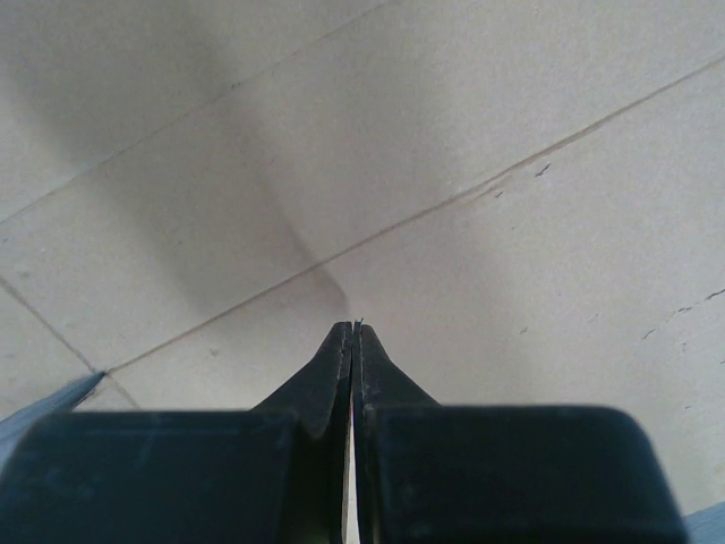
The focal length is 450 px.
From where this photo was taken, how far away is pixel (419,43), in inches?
Around 5.1in.

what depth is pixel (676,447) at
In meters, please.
I'd say 0.230m.

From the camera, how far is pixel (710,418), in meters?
Somewhere near 0.223m.

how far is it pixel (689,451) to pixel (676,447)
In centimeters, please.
Straight line: 1.0cm.

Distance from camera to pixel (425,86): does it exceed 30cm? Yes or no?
no

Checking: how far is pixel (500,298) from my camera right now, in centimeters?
That's 17.3cm.

